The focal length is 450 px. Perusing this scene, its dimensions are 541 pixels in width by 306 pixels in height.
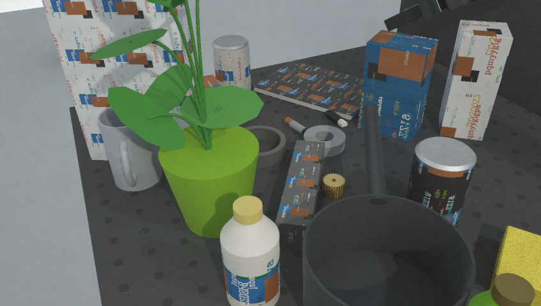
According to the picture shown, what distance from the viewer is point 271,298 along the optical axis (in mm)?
498

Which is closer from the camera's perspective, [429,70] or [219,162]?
[219,162]

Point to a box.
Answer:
[474, 78]

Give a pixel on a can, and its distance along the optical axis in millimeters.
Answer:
[441, 175], 542 millimeters

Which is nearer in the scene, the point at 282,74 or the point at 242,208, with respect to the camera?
the point at 242,208

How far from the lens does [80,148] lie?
2.568ft

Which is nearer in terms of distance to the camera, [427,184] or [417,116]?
[427,184]

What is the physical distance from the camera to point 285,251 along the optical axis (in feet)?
1.893

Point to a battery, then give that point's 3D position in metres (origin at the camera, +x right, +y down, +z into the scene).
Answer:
[295, 125], at (0.045, -0.049, 0.807)

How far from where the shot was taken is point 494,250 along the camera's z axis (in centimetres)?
57.0

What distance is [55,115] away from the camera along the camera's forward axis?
2621 millimetres

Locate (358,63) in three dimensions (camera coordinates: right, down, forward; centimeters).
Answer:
(20.7, -21.2, 105.2)

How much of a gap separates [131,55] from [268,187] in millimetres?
280

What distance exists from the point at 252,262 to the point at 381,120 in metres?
0.428

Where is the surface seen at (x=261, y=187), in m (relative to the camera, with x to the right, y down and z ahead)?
(-0.014, 0.053, 0.685)

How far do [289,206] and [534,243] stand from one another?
297 mm

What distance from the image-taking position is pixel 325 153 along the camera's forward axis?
74.2 cm

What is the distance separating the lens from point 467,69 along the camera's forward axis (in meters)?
0.712

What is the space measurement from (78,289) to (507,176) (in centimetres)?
145.8

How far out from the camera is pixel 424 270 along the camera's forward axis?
0.537 metres
